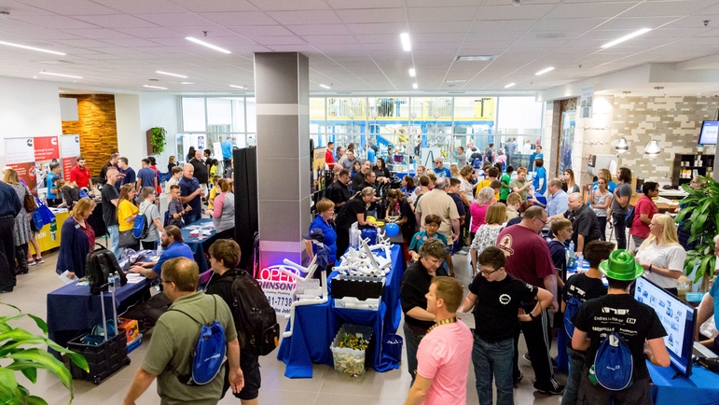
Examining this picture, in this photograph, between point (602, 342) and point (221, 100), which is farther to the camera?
point (221, 100)

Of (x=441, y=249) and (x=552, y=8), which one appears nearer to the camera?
(x=441, y=249)

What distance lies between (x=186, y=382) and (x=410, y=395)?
118cm

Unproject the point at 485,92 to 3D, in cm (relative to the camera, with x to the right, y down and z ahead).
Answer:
(430, -374, 1669)

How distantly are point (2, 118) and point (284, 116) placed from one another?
7926 millimetres

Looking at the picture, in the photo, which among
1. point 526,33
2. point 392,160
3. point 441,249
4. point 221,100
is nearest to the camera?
point 441,249

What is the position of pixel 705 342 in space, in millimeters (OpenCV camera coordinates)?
(2402, 974, 3393)

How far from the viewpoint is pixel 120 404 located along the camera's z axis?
13.3 ft

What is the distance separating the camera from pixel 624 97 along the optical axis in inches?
455

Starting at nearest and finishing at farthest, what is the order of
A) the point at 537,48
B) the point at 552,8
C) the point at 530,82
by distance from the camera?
the point at 552,8 < the point at 537,48 < the point at 530,82

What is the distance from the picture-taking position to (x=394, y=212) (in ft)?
25.5

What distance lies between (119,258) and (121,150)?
35.7 feet

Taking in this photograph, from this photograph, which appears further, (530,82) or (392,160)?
(392,160)

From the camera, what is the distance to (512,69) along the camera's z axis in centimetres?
919

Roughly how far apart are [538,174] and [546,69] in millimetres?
2316

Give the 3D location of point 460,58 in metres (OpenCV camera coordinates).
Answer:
(1.55, -2.21, 7.51)

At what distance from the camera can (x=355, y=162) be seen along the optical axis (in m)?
11.2

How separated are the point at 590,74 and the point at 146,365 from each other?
10063 millimetres

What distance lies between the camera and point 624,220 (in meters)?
7.76

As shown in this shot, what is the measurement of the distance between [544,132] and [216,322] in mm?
15661

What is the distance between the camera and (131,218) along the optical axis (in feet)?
21.5

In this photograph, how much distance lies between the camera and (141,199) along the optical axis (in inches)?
371

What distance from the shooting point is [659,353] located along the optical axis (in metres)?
2.60
